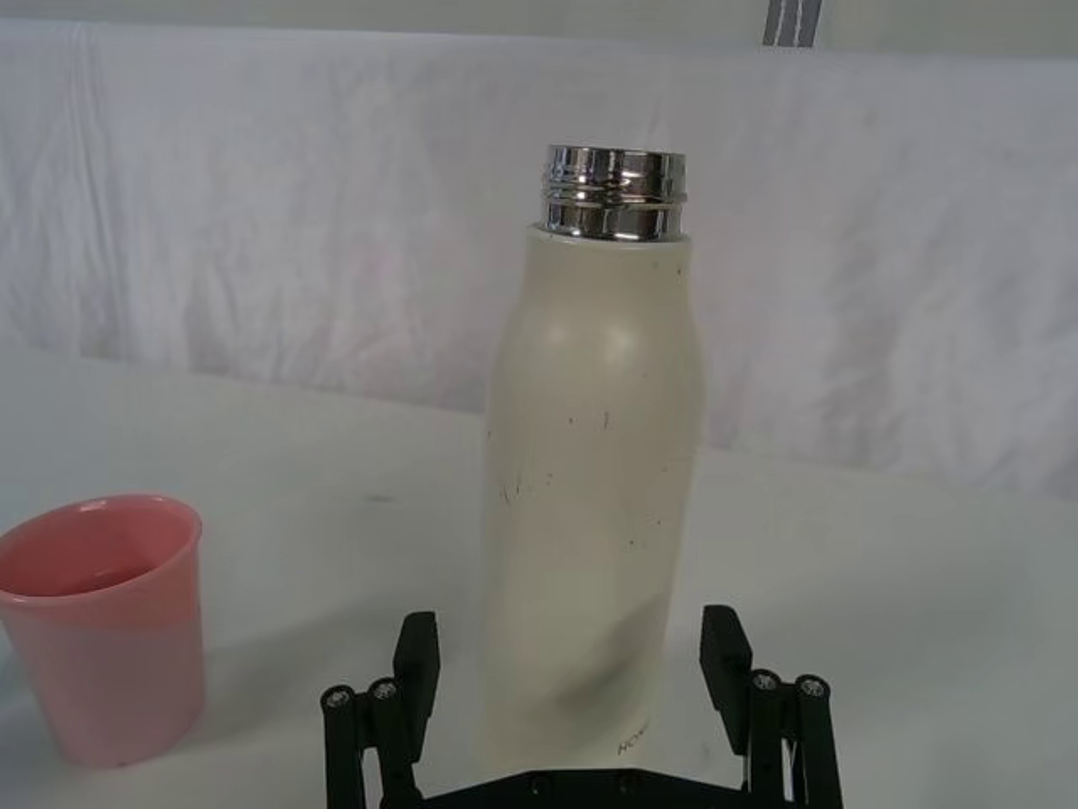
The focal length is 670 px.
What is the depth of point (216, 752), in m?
0.26
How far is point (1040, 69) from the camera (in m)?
0.47
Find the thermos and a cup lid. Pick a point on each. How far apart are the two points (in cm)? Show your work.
Thermos: pixel (590, 462), depth ≈ 18.5 cm
Cup lid: pixel (105, 621), depth ≈ 21.6 cm
Gap in the image plane ≈ 16.7 cm
Depth gap = 21.6 - 18.5 = 3.1 cm
Distance = sqrt(gap in the image plane^2 + depth gap^2) = sqrt(16.7^2 + 3.1^2) = 17.0 cm
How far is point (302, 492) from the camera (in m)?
0.45
